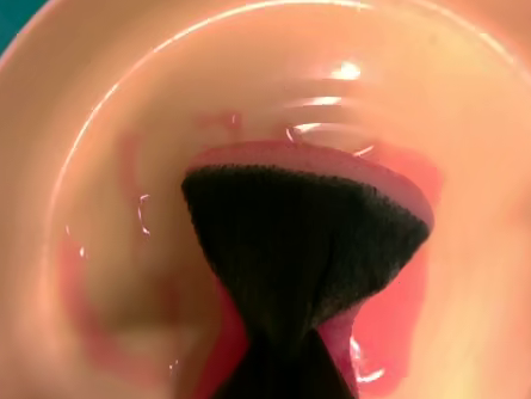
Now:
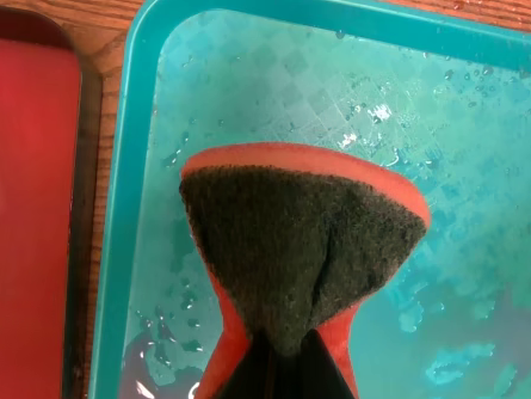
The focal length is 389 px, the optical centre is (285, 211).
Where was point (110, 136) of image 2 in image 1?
out of view
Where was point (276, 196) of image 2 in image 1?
moved
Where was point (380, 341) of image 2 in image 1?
hidden
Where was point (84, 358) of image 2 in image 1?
out of view
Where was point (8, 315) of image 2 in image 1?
out of view
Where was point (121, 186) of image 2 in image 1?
out of view
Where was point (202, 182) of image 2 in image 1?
on the gripper
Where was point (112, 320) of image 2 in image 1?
out of view
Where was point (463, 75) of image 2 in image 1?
out of view
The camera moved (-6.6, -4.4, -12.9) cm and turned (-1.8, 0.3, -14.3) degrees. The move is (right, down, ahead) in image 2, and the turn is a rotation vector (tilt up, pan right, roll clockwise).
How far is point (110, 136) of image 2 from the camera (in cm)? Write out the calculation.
Same point in image 1: out of view, so can't triangulate
Depth ~ 21.6 cm
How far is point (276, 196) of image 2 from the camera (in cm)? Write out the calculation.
Same point in image 1: it moved, so can't triangulate
Depth ~ 8.0 cm
